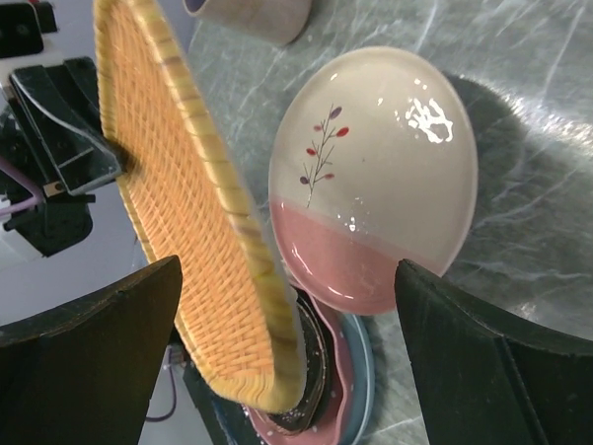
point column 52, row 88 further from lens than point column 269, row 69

nope

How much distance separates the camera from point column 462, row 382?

about 8.6 cm

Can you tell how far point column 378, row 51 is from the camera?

about 29.1 cm

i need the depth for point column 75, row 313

about 8.9 cm

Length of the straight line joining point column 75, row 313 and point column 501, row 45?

about 30.1 cm

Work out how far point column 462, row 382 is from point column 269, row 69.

about 46.6 cm

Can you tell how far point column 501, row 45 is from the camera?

about 26.7 cm

